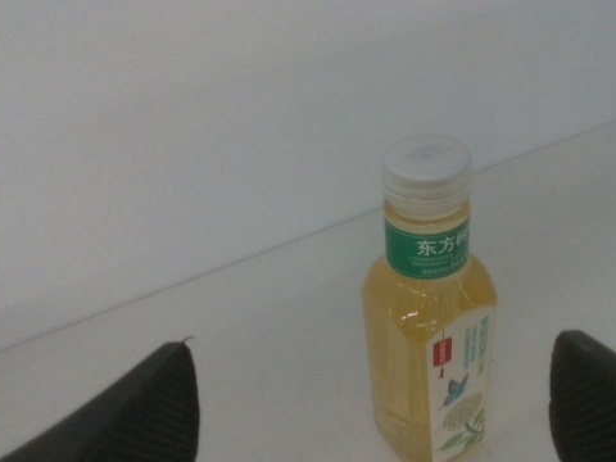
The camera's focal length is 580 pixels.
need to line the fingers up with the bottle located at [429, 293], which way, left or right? right
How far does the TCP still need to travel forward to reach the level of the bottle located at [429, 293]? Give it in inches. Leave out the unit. 5.8
